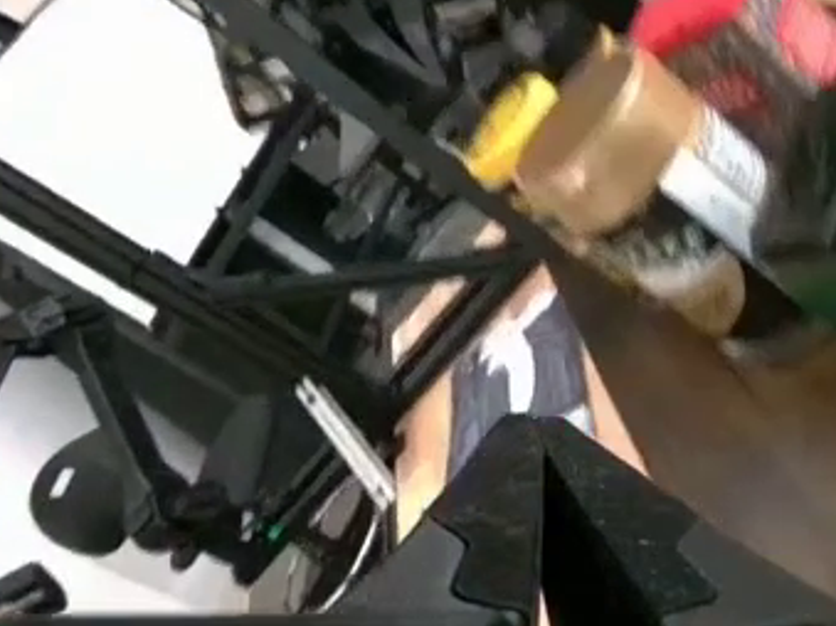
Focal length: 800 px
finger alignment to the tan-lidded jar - 34 mm to the right, then 18 mm up
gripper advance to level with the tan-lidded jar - 107 mm
